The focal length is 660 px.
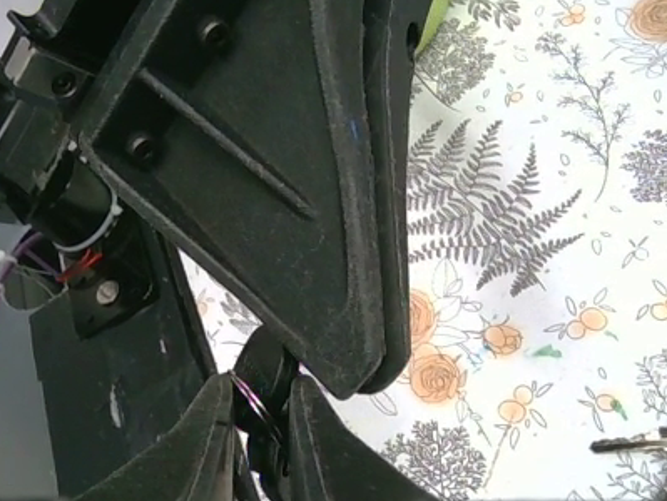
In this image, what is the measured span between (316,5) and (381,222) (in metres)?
0.04

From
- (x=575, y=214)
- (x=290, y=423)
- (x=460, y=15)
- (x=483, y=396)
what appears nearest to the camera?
(x=290, y=423)

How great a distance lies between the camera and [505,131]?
1.354 ft

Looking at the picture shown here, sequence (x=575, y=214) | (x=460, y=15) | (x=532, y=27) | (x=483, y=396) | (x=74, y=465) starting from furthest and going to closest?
(x=460, y=15)
(x=532, y=27)
(x=74, y=465)
(x=575, y=214)
(x=483, y=396)

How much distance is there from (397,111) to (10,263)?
0.48m

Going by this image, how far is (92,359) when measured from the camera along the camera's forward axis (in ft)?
1.46

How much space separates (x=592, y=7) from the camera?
0.44m

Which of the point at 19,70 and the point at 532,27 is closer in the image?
the point at 19,70

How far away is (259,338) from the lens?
14.3cm

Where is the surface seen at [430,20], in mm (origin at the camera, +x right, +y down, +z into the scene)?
(62, -149, 449)

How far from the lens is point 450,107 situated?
17.27 inches

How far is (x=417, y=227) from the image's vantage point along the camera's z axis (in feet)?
1.31

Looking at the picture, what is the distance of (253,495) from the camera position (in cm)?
35.1

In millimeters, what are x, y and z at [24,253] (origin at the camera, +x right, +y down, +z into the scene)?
(-261, 1, 533)

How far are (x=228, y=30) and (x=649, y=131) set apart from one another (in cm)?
30.4

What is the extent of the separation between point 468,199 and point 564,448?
0.502ft

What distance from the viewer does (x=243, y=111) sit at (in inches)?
5.53

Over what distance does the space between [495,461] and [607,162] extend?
175mm

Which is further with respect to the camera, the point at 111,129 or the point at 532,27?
the point at 532,27

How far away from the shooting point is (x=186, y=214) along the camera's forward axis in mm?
146

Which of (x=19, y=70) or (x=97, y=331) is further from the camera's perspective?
(x=97, y=331)

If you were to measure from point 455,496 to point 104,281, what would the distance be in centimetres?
29.6

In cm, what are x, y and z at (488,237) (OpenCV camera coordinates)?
(8.6, -0.6, 37.9)
